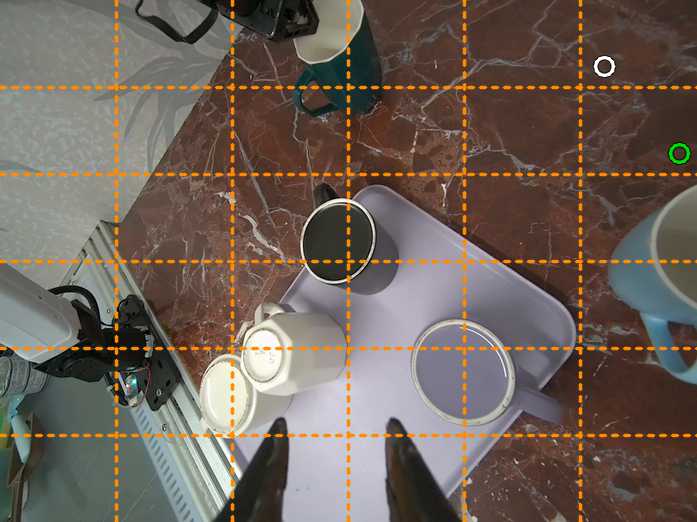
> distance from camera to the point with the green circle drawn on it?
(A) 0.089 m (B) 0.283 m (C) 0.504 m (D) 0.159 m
B
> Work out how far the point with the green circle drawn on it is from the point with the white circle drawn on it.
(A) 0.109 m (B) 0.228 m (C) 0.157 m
A
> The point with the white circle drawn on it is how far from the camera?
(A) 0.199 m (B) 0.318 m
B
